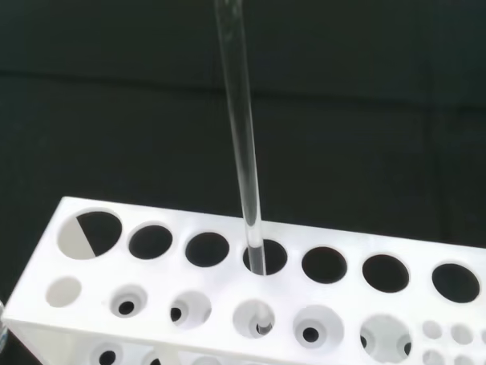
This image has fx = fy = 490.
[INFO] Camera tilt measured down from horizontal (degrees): 49
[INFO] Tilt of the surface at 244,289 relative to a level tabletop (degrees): 1
